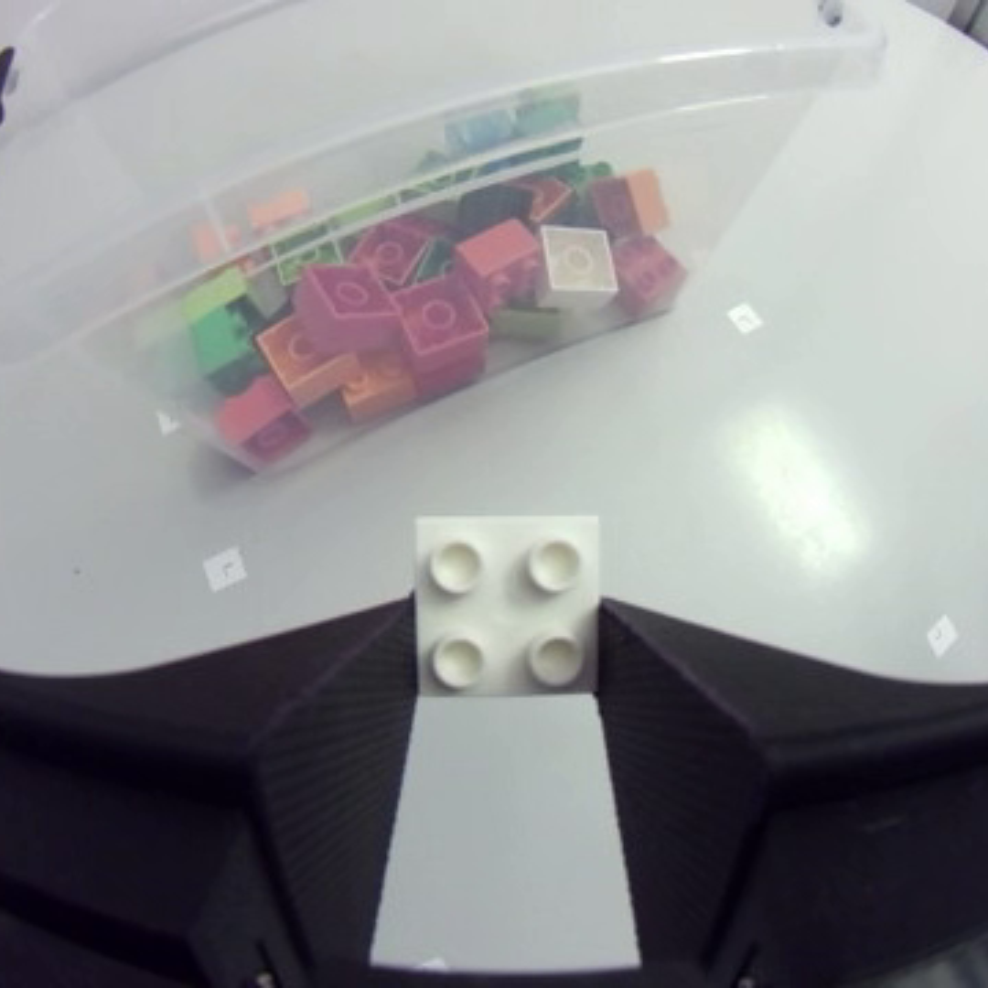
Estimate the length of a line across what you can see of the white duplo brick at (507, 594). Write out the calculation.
Physical span ≈ 3.2 cm
Endpoints: (507, 517), (507, 695)
Span in pixels = 695 - 517 = 178 px
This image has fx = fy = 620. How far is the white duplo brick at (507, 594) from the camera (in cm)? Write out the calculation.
Distance from the camera = focal length * physical span / span in pixels = 620 * 3.2 / 178 = 11.1 cm
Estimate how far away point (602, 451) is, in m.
0.276
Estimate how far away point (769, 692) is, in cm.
5.3
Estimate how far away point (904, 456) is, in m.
0.279
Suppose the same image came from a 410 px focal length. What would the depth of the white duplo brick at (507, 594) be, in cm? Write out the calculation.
Distance from the camera = focal length * physical span / span in pixels = 410 * 3.2 / 178 = 7.4 cm
